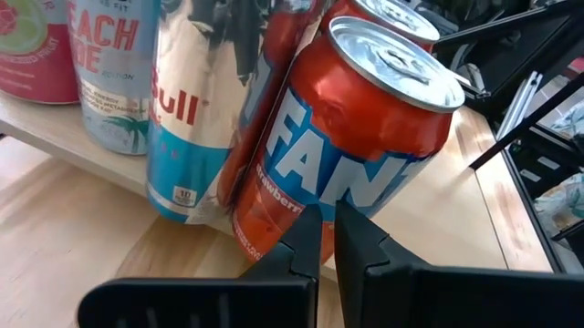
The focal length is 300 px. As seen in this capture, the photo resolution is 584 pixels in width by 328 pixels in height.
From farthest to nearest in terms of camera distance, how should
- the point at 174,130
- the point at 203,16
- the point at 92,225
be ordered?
the point at 92,225, the point at 174,130, the point at 203,16

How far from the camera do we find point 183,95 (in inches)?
4.28

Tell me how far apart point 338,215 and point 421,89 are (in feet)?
0.162

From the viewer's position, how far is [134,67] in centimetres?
13.7

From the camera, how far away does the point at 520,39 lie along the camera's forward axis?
1.854ft

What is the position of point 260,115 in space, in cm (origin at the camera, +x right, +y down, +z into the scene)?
(-1.4, -2.2, 12.8)

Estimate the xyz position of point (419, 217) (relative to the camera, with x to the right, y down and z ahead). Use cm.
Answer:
(10.5, 4.3, 24.8)

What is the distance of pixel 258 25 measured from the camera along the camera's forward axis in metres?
0.095

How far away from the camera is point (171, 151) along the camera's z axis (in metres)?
0.129

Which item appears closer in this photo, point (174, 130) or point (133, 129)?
point (174, 130)

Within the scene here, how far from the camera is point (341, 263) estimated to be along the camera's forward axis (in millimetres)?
85

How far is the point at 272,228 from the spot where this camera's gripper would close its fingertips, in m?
0.036

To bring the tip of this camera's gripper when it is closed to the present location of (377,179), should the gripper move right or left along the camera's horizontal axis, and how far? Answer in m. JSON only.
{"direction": "right", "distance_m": 0.021}

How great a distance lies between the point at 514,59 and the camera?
0.580 metres

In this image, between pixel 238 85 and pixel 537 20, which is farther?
pixel 537 20

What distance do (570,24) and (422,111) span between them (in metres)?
0.617

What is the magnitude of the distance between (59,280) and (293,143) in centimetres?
15.8

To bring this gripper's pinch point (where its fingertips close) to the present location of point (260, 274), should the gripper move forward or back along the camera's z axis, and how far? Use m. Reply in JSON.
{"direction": "back", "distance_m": 0.050}

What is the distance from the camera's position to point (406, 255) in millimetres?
66

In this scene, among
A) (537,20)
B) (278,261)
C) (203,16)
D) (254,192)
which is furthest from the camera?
(537,20)

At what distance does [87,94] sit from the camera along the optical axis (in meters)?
0.152

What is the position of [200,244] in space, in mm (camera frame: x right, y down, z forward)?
(-66, 55, 208)

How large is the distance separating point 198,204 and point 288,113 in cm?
7.8

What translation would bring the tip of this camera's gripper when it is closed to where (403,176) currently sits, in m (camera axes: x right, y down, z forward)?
(0.031, -0.015, 0.002)

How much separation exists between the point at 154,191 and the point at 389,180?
11.6 centimetres

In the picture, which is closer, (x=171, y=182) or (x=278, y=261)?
(x=278, y=261)

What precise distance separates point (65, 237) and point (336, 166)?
0.177 metres
